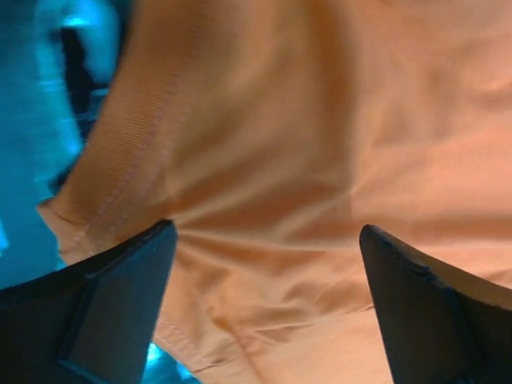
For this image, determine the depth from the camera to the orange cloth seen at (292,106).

13.9 centimeters

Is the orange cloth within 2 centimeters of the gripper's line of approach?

No

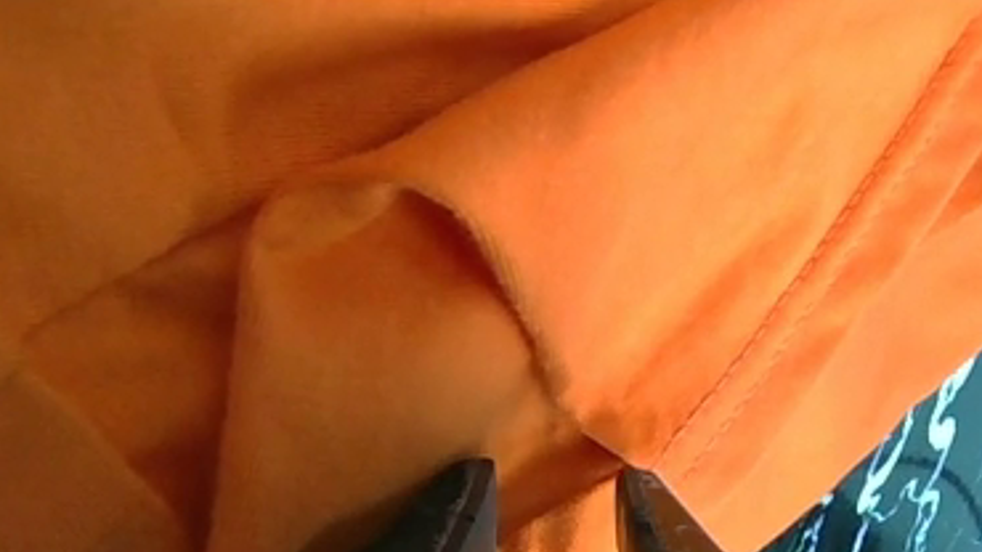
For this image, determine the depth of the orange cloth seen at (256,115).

10.1 centimeters

